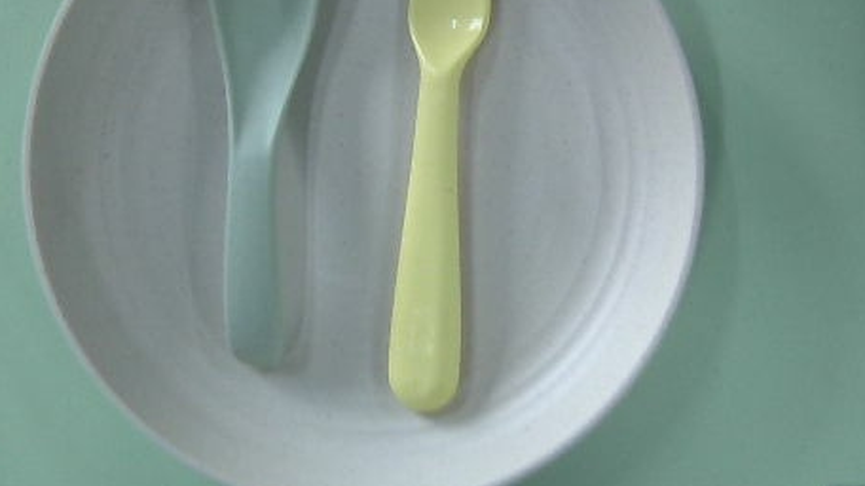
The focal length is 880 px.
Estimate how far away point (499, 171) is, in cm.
27.5
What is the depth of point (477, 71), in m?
0.28
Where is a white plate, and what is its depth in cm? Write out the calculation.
Pixel: (583, 162)
Edges: (27, 168), (700, 168)
Size in the image = 700 − 27 = 673 px
True size ≈ 19.5 cm
Depth = focal length × true size ÷ size in the image = 880 × 19.5 ÷ 673 = 25.5 cm
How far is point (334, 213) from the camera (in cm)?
27.8
